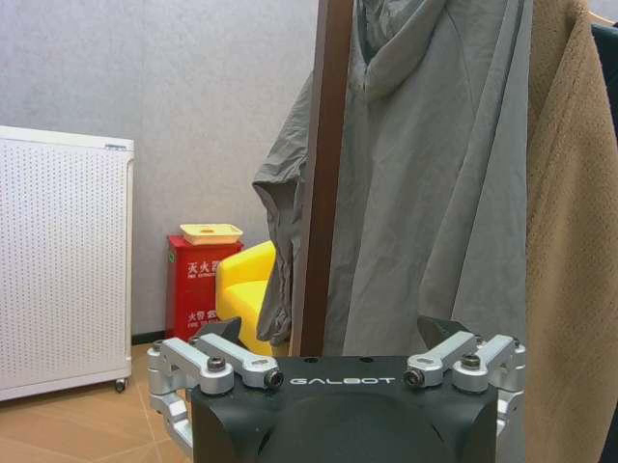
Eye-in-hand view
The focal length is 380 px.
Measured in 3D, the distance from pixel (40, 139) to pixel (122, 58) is 0.7 metres.
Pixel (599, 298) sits 0.3 metres from the camera.
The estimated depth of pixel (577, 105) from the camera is 0.3 metres.
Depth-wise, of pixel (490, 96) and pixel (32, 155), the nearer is pixel (490, 96).
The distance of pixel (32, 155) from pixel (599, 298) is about 1.5 metres.
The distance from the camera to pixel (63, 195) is 1.3 metres.
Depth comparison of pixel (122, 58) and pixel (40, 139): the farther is pixel (122, 58).
